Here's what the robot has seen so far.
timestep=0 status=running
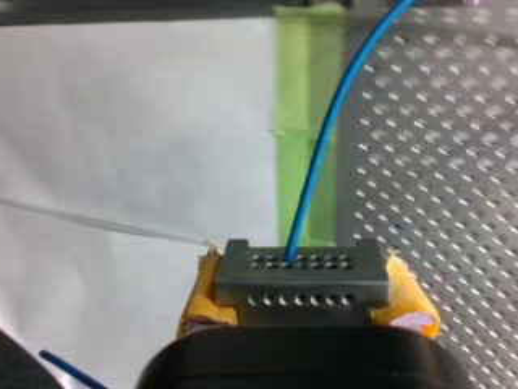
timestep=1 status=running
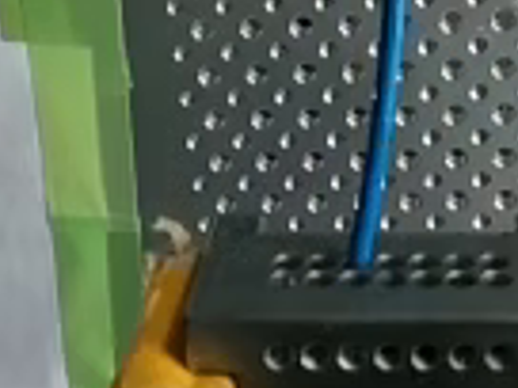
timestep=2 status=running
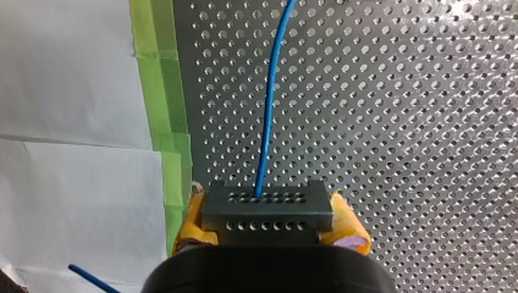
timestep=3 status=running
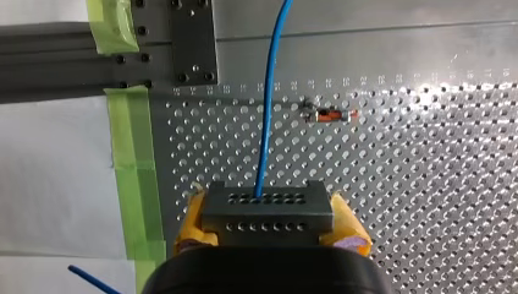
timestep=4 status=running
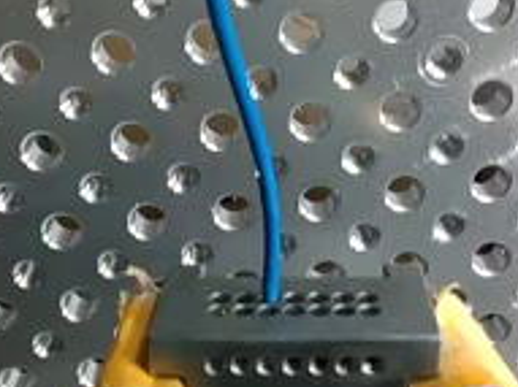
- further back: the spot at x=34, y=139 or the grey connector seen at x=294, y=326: spot at x=34, y=139
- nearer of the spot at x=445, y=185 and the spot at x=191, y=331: spot at x=191, y=331
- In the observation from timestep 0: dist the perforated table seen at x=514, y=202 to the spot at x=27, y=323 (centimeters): 55.6
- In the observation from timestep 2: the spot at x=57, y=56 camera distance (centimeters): 45.2
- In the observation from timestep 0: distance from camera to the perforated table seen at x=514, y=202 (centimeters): 35.8
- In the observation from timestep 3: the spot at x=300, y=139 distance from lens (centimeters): 44.2
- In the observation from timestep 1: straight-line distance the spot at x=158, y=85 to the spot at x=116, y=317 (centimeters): 12.0
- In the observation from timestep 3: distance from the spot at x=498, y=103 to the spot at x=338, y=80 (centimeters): 18.5
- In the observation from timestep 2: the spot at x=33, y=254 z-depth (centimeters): 60.7
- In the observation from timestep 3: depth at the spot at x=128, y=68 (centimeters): 43.5
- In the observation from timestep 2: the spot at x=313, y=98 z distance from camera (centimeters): 43.7
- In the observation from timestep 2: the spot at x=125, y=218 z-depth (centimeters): 53.9
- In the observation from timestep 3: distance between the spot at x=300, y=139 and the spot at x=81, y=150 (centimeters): 27.1
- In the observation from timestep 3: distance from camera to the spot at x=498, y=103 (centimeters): 42.7
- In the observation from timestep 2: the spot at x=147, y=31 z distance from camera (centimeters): 42.5
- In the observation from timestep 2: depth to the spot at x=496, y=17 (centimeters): 38.5
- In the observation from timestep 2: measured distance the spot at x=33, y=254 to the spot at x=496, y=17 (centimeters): 72.7
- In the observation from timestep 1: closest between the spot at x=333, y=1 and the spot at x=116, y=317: spot at x=333, y=1
